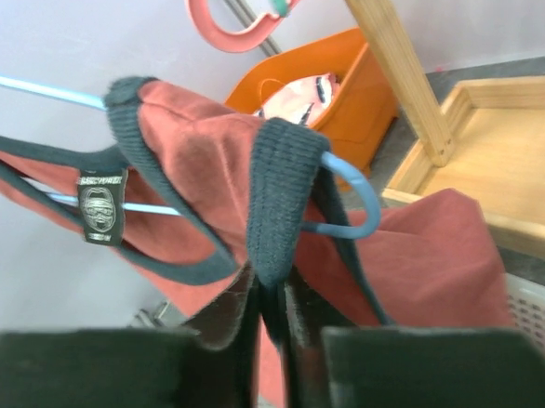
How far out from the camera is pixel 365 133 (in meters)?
0.62

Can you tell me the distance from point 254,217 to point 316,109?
2.114 feet

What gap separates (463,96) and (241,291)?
0.59m

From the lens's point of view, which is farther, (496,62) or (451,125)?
(496,62)

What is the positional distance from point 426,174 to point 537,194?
151 millimetres

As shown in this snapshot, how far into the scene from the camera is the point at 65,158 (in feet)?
0.67

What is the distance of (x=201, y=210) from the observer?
15.5cm

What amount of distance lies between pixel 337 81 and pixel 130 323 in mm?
728

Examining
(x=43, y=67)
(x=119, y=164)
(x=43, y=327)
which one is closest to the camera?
(x=119, y=164)

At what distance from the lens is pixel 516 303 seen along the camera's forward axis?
12.34 inches

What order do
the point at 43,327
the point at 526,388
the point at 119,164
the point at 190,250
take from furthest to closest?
the point at 43,327 → the point at 190,250 → the point at 119,164 → the point at 526,388

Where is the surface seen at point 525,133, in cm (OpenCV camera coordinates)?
(35.3, -9.9, 50.1)

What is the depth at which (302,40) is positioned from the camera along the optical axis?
888 mm

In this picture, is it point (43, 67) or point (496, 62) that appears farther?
point (43, 67)

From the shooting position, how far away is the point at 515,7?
0.55 meters

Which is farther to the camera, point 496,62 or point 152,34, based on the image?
point 152,34

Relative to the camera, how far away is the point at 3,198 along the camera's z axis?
2.241 feet

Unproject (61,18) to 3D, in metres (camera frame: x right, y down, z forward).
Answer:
(-0.403, -0.356, 0.700)

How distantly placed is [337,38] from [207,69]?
34.0 cm

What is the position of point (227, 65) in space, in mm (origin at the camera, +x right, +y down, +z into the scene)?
(-112, -346, 914)

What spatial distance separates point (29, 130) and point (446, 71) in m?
0.81

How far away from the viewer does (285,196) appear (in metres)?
0.10

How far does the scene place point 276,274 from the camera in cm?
11.4
